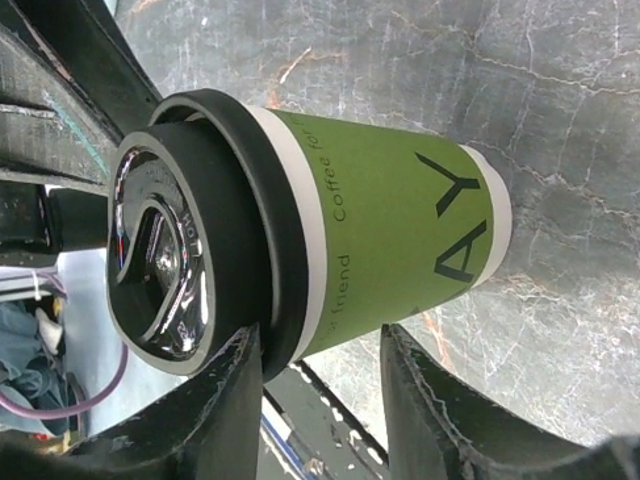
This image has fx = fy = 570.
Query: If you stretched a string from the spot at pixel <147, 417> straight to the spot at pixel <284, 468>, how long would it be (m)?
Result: 0.307
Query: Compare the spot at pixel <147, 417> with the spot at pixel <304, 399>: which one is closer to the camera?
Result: spot at pixel <147, 417>
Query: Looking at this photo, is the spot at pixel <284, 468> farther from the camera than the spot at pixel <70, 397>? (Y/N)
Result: N
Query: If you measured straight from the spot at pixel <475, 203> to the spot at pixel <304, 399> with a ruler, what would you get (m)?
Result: 0.198
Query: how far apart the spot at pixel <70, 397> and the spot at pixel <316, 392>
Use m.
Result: 0.700
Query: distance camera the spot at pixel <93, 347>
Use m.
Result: 0.756
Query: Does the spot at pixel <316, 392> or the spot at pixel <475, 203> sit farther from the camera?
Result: spot at pixel <316, 392>
